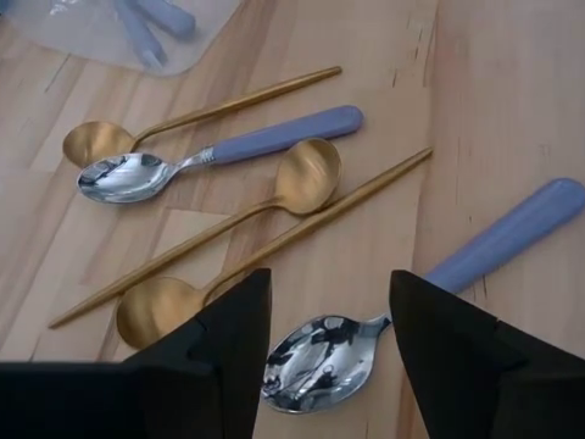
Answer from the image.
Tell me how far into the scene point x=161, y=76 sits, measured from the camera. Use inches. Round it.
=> 11 inches
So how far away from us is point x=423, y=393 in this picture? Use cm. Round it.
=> 8 centimeters
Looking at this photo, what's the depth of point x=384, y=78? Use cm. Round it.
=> 24 centimeters
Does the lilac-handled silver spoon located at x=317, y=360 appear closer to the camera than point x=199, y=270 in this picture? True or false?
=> true
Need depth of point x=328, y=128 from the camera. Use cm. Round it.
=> 22 centimeters
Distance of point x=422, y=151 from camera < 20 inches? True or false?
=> true
